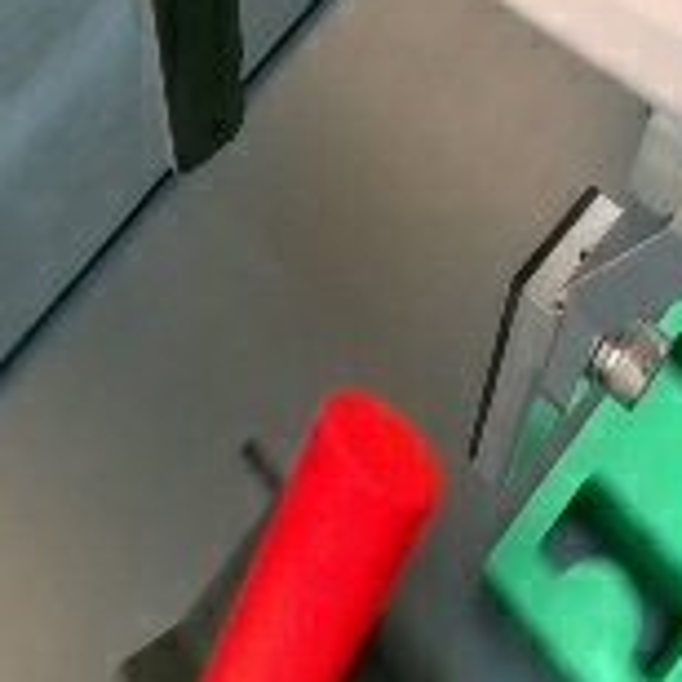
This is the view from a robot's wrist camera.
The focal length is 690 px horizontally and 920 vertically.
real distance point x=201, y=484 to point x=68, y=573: 8.4cm
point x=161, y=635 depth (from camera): 35.8cm
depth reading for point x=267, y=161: 43.5cm
